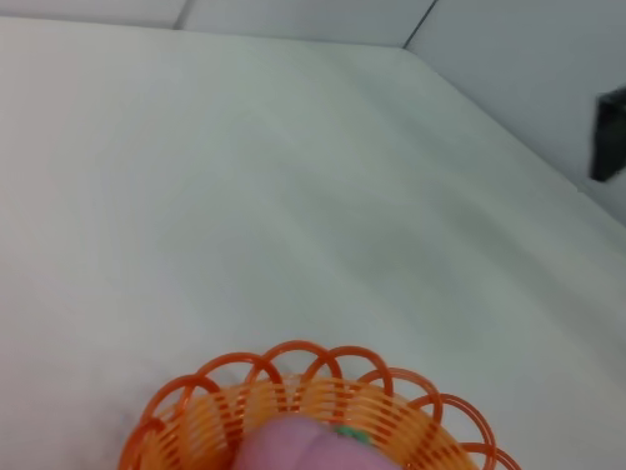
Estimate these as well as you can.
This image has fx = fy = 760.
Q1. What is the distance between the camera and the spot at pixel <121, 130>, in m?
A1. Around 0.432m

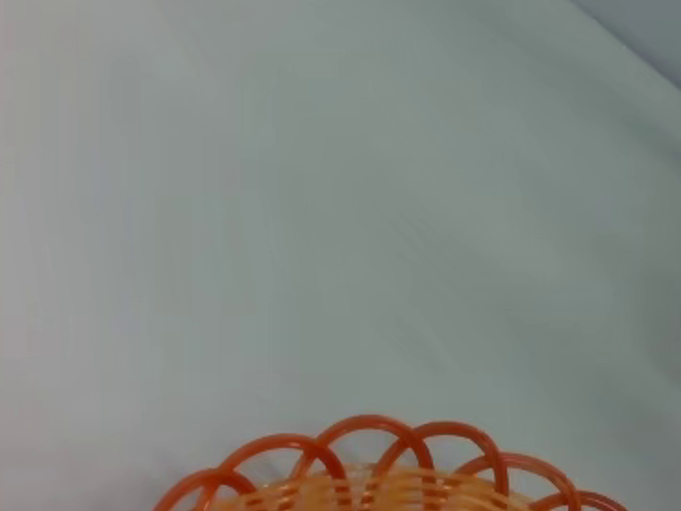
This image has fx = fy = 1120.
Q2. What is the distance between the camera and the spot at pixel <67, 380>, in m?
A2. Around 0.317m

